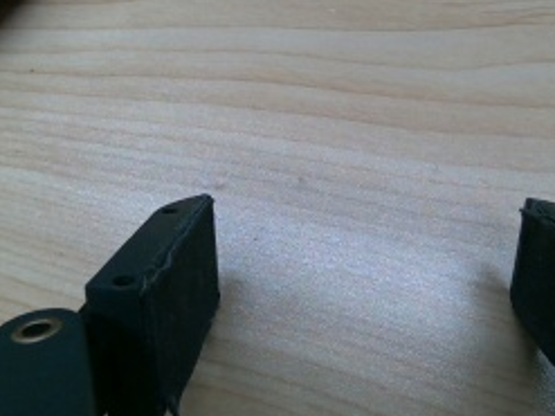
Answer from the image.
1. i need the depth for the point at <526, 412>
about 9.0 centimeters
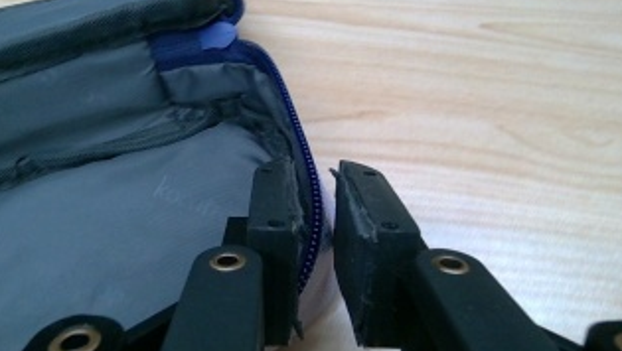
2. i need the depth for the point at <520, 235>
about 14.8 centimeters
